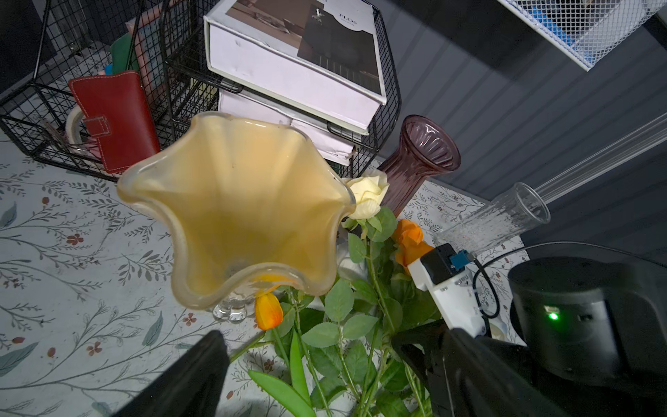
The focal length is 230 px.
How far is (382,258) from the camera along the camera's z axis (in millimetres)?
409

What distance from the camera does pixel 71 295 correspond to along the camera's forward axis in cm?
26.2

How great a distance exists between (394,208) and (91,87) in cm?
42.8

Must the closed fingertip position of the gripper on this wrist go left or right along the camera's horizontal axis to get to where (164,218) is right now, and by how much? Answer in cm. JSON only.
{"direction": "left", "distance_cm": 9.0}

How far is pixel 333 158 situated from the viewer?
32.0 cm

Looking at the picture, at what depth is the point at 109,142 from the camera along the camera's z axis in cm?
28.9

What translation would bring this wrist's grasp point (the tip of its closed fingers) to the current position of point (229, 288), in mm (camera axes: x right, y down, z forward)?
(-57, -9, 32)

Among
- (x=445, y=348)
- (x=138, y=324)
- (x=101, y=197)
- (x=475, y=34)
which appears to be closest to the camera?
(x=445, y=348)

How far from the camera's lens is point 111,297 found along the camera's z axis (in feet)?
0.901

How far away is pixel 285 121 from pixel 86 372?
325 mm

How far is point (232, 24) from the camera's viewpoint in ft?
0.655

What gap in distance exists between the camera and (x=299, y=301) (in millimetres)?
328

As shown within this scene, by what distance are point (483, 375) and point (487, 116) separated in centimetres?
62.2

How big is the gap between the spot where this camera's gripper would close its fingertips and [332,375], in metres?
0.279

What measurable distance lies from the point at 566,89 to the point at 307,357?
692 mm

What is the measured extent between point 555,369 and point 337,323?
219 millimetres

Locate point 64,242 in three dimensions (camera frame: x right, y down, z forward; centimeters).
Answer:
(-32.7, 3.9, 28.2)

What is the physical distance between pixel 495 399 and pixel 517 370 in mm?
178

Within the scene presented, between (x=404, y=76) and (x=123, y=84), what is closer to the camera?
(x=123, y=84)

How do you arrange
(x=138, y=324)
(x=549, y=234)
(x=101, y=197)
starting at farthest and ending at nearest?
(x=549, y=234) > (x=101, y=197) > (x=138, y=324)

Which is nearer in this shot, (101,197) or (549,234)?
(101,197)

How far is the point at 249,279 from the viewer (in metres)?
0.132

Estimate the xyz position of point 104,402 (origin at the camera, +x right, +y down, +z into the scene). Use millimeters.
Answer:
(-230, 182, 233)

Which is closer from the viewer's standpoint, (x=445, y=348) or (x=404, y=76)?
(x=445, y=348)

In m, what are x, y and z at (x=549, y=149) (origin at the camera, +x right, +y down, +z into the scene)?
(0.558, -0.143, 0.601)

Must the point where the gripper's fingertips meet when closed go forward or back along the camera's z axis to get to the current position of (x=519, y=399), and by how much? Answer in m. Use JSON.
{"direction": "back", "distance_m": 0.035}

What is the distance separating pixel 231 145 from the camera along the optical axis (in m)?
0.193
